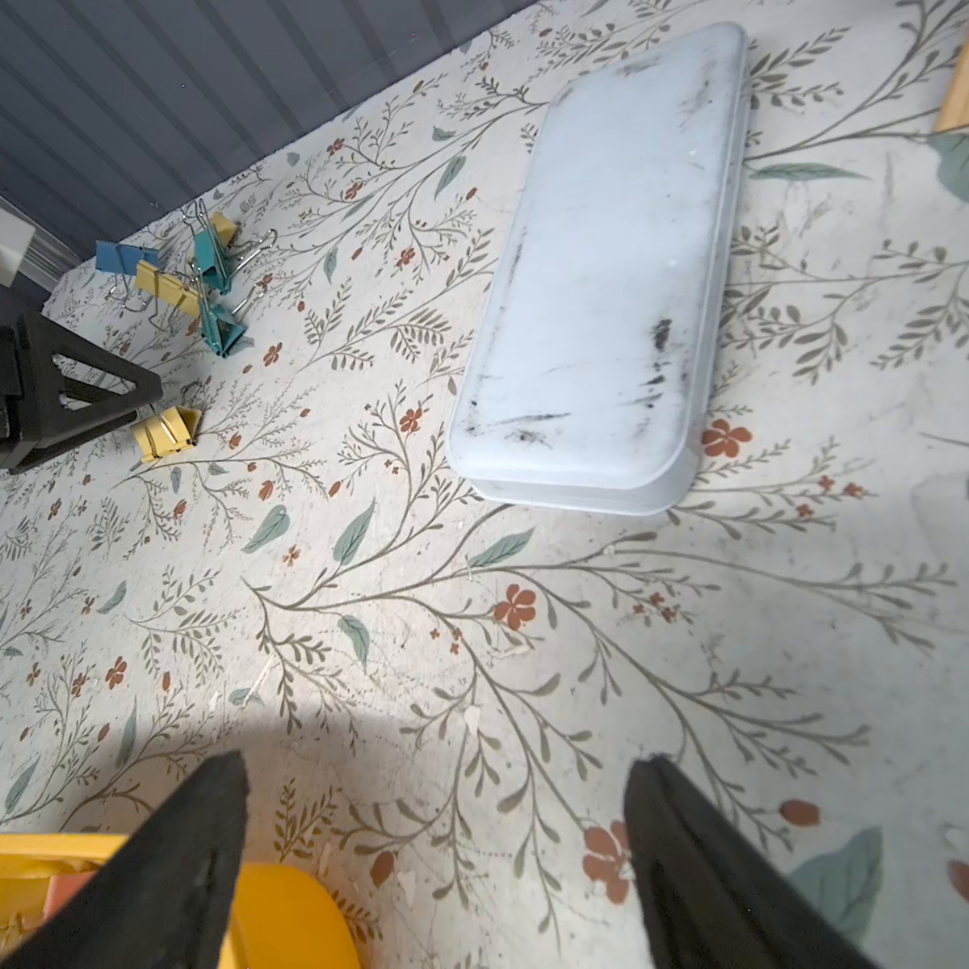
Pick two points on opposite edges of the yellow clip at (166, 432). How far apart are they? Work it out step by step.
True size ≈ 4.5 cm
Edges: (138, 444), (198, 420)
Size in pixels = √((198 − 138)² + (444 − 420)²) = 65 px
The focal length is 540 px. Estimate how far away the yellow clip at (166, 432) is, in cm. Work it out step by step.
Depth = focal length × true size ÷ size in pixels = 540 × 4.5 ÷ 65 = 37.4 cm
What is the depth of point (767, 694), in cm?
15.0
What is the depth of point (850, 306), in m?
0.181
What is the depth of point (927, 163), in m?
0.186
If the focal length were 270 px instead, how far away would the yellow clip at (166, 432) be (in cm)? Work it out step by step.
Depth = focal length × true size ÷ size in pixels = 270 × 4.5 ÷ 65 = 18.7 cm
